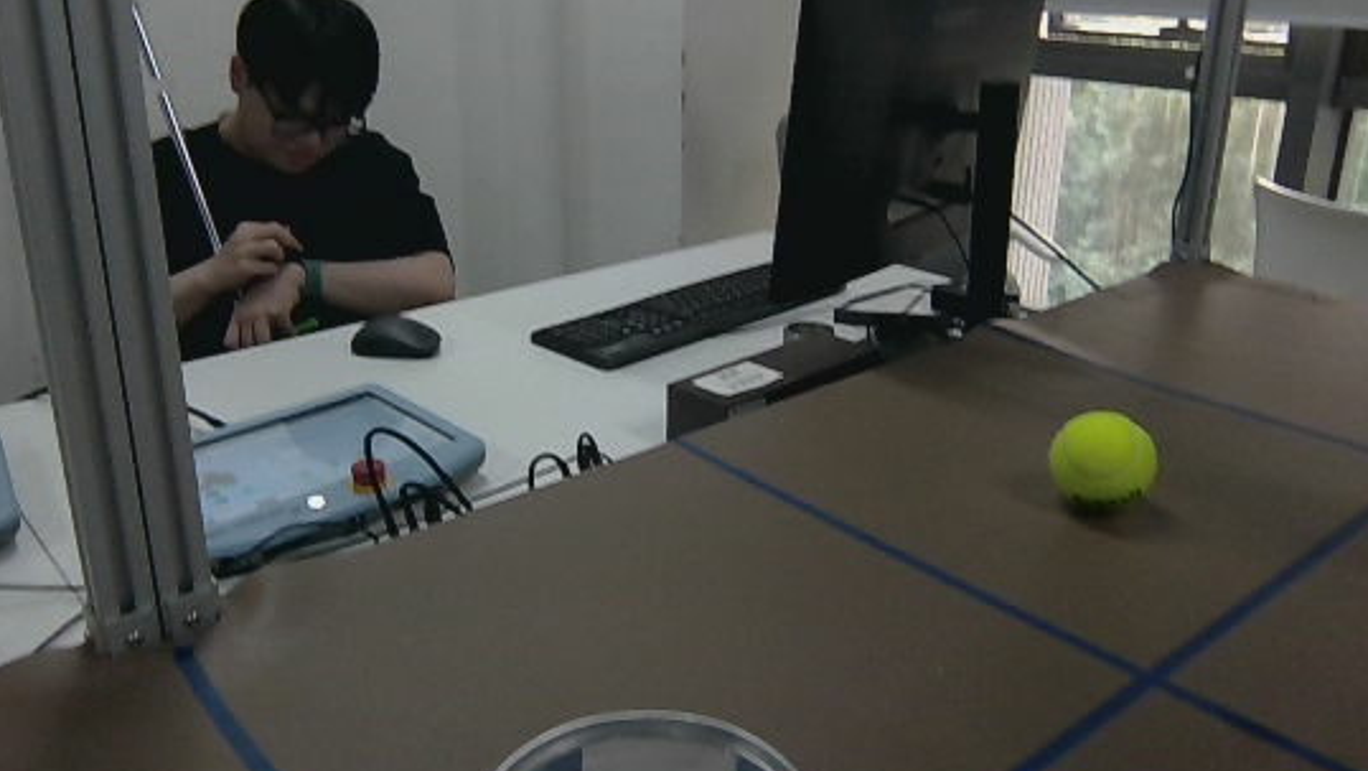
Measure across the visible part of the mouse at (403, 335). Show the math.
Real size ≈ 9.9 cm
Endpoints: (354, 335), (438, 335)
Apparent size = 438 - 354 = 84 px
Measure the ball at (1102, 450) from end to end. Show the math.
Real size ≈ 6.7 cm
Endpoints: (1102, 410), (1102, 510)
Apparent size = 510 - 410 = 100 px
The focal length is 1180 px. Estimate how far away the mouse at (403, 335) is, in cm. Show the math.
Depth = focal length * real size / apparent size = 1180 * 9.9 / 84 = 139.1 cm
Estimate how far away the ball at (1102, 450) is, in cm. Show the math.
Depth = focal length * real size / apparent size = 1180 * 6.7 / 100 = 79.1 cm
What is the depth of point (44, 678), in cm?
63.7
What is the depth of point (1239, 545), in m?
0.77
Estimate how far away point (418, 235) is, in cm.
183.7
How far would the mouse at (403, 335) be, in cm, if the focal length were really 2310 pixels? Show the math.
Depth = focal length * real size / apparent size = 2310 * 9.9 / 84 = 272.2 cm
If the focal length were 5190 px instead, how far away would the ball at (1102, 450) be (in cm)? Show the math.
Depth = focal length * real size / apparent size = 5190 * 6.7 / 100 = 347.7 cm
